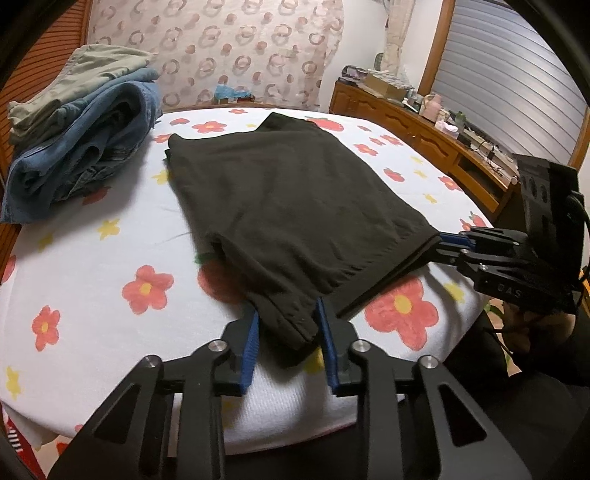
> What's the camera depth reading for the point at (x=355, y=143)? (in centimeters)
35.3 centimeters
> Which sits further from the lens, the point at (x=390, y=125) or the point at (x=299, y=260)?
the point at (x=390, y=125)
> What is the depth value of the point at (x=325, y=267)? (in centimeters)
13.9 centimeters
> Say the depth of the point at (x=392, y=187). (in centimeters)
26.5 centimeters
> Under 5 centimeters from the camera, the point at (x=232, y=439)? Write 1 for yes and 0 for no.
0
